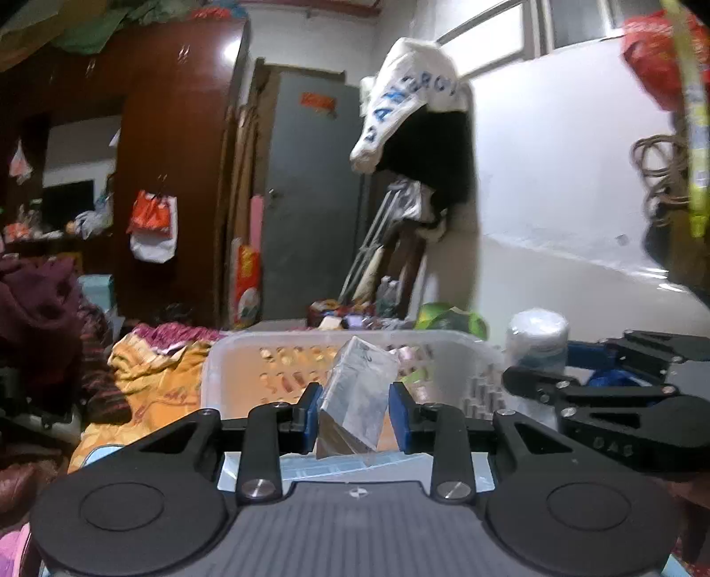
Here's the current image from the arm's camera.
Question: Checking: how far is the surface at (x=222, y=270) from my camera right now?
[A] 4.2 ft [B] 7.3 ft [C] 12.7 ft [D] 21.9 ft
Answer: [B]

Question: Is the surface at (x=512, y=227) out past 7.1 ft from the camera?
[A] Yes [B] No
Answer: [B]

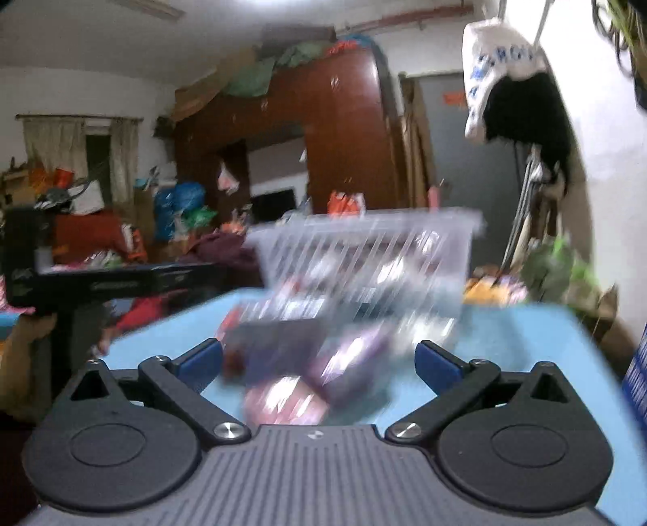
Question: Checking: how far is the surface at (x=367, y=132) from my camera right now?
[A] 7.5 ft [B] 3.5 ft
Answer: [A]

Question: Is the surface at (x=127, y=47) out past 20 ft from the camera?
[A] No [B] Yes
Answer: [A]

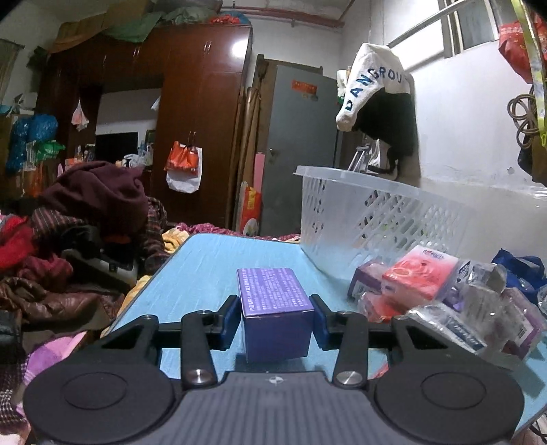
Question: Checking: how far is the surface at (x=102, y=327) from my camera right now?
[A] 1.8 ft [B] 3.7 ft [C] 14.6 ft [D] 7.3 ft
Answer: [A]

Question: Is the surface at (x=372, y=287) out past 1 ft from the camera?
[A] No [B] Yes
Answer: [A]

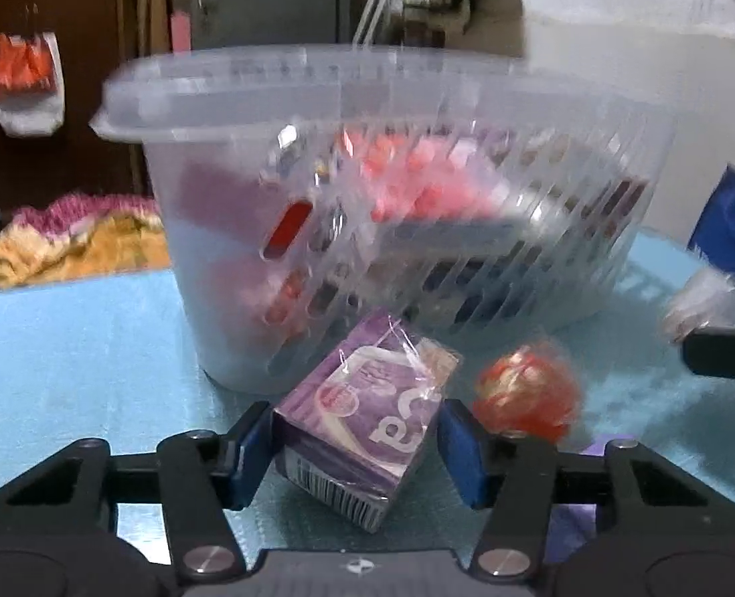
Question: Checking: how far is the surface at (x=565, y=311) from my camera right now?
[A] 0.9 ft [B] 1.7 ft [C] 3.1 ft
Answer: [A]

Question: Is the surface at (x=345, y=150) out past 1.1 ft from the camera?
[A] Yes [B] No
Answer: [B]

